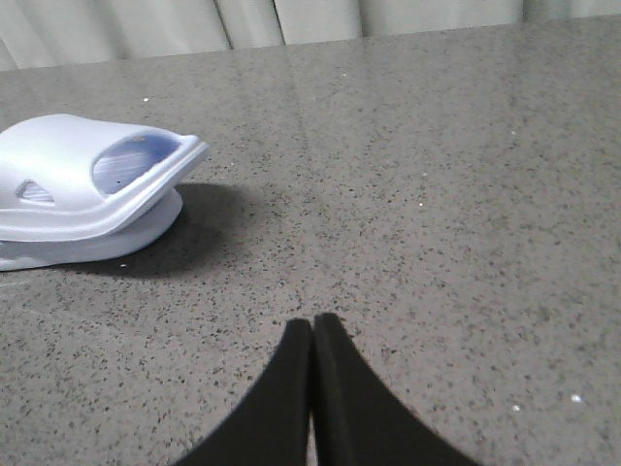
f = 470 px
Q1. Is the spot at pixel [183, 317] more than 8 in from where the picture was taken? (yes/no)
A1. Yes

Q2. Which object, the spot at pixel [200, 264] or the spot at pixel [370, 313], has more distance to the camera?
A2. spot at pixel [200, 264]

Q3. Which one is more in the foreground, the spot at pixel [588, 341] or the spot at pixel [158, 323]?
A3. spot at pixel [588, 341]

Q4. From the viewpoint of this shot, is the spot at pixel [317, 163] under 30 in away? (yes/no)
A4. Yes

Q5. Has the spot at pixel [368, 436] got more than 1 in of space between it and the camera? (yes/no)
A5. Yes

